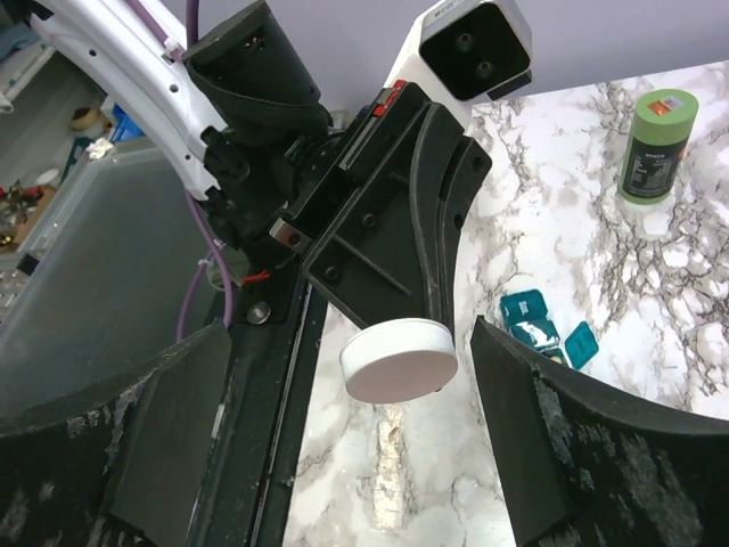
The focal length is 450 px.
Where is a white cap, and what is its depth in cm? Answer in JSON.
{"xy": [401, 359], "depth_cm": 13.7}
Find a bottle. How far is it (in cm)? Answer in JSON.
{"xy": [664, 116], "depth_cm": 39.4}
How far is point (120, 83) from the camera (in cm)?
37.6
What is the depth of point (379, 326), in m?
0.140
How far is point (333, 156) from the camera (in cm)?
21.2
